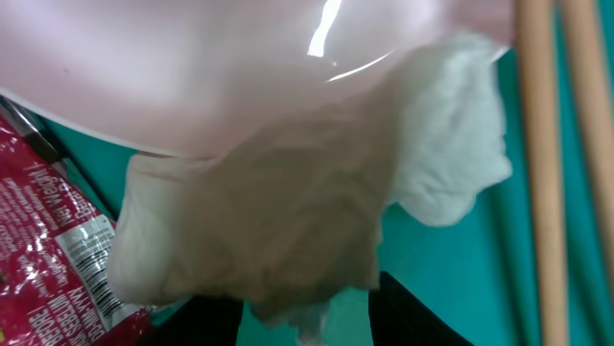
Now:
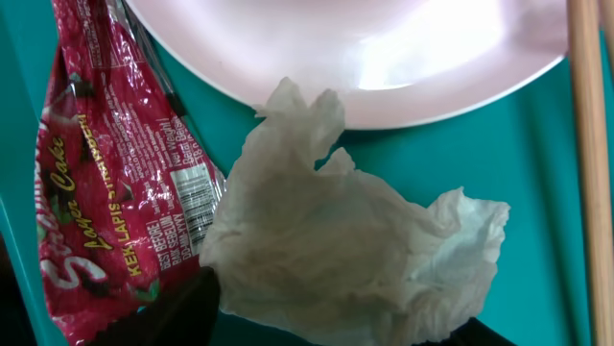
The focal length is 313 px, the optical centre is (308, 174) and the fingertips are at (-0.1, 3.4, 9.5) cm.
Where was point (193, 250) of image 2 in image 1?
[106, 324]
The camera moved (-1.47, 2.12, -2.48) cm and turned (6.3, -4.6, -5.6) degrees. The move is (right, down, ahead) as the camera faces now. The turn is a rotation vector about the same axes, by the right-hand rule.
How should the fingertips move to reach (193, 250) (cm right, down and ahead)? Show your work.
Match in image 1: (106, 324)
Lens distortion: small
With the camera's turn undone = (106, 324) rotated by (-6.3, 4.6, 5.6) degrees = (115, 340)
Disparity in y = 340 − 250 = 90 px
Pixels from centre = 340 − 174 = 166 px
Depth = (focal length × move down − pixels from centre × move ahead) ÷ disparity = (313 × 2.12 − 166 × (-2.48)) ÷ 90 = (663.56 − (-411.68)) ÷ 90 = 1075.24 ÷ 90 = 11.9 cm
Right of the camera = (x − centre x) × depth ÷ focal length = (193 − 308) × 11.9 ÷ 313 = -4.4 cm
Down from the camera = (y − centre y) × depth ÷ focal length = (250 − 174) × 11.9 ÷ 313 = 2.9 cm
Offset = (right, down, depth) − fingertips = (-4.4, 2.9, 11.9) − (-0.1, 3.4, 9.5) = (-4.3, -0.5, 2.4) cm
Between the fingers? no
